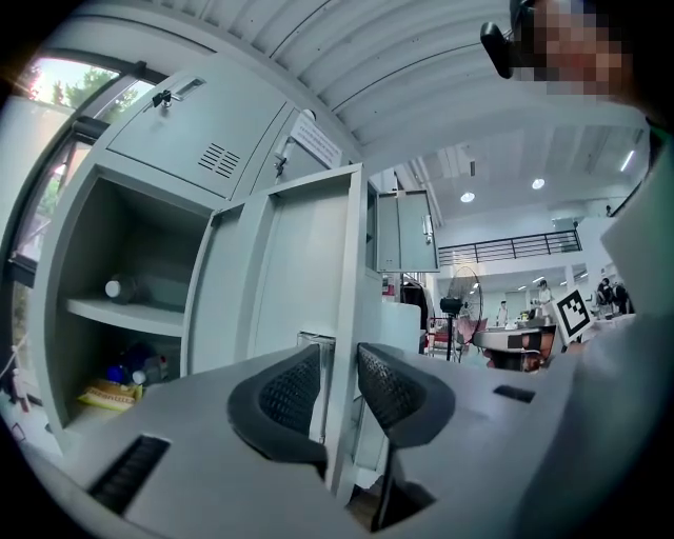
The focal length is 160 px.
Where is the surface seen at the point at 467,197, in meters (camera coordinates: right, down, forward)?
(4.467, -2.435, 4.309)

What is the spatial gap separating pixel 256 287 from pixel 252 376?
0.344ft

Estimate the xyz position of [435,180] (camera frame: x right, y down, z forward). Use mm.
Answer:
(3064, -2734, 4134)

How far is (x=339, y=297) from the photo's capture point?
0.121 metres

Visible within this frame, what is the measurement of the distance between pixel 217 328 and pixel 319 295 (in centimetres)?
14.3

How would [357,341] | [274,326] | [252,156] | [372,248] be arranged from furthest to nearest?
[372,248] → [252,156] → [274,326] → [357,341]

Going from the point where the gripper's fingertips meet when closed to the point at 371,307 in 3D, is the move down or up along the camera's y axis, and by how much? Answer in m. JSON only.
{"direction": "down", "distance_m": 0.100}

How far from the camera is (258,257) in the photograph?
160mm

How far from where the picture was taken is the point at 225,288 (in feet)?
0.537

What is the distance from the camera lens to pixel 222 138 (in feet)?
0.742

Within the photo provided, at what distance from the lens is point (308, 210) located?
0.149 meters

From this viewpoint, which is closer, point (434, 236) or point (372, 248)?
point (434, 236)

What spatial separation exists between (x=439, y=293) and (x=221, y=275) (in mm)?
6390

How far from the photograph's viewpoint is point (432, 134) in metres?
1.004

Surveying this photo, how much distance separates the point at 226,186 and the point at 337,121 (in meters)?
1.570

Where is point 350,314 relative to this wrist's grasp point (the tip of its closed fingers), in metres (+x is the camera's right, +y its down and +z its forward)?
(0.001, -0.020, 0.002)

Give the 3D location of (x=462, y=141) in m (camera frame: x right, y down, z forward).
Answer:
(1.107, -1.117, 0.954)

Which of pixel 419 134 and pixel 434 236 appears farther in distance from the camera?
pixel 419 134

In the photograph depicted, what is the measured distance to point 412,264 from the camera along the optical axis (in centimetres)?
61.8

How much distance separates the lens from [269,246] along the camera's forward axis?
0.164m

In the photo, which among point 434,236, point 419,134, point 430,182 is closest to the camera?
point 434,236

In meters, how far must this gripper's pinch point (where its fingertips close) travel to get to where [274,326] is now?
0.070

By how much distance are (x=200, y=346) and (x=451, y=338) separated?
1880 millimetres

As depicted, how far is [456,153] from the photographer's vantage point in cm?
309.6

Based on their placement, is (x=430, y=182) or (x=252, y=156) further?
(x=430, y=182)

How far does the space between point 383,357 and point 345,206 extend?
0.120 m

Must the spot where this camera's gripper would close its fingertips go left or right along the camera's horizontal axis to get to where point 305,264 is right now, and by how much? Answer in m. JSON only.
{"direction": "left", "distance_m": 0.035}
